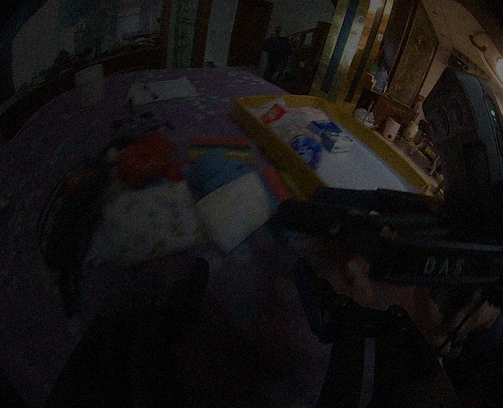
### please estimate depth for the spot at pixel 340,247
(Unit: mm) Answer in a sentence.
It's about 187 millimetres away.

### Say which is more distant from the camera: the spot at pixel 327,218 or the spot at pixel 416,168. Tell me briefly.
Farther: the spot at pixel 416,168

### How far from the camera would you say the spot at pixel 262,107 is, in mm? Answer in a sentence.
It's about 341 millimetres away.

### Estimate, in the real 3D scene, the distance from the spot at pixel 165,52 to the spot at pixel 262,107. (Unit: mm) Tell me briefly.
Around 1038 millimetres, point to point.

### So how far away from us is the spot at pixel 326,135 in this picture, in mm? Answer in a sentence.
It's 303 millimetres away.

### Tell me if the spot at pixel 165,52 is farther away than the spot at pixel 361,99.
No

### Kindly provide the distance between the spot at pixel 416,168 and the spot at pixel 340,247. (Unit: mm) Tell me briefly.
Roughly 3549 millimetres in a straight line.

